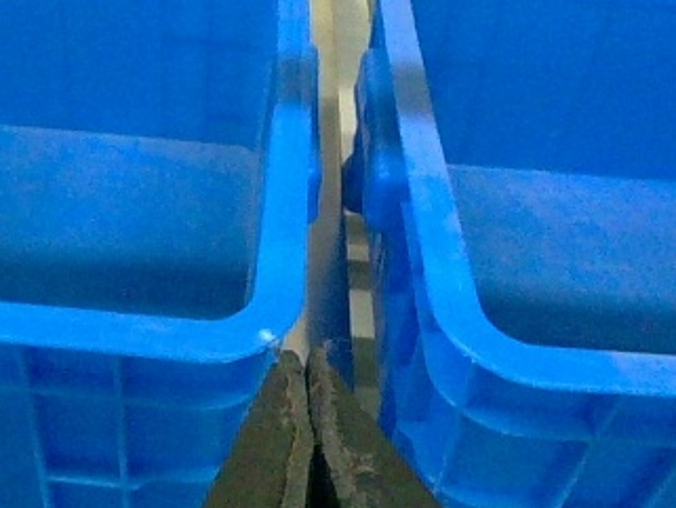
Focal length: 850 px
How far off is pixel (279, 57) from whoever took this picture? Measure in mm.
Roughly 363 millimeters from the viewpoint.

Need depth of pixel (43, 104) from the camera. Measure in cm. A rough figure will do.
Roughly 54 centimeters from the viewpoint.

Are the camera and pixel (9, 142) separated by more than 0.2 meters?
yes

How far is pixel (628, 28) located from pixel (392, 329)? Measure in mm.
Somewhere around 277 millimeters.

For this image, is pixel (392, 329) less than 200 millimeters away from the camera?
no

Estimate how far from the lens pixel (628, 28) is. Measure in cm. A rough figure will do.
52 centimeters, roughly.

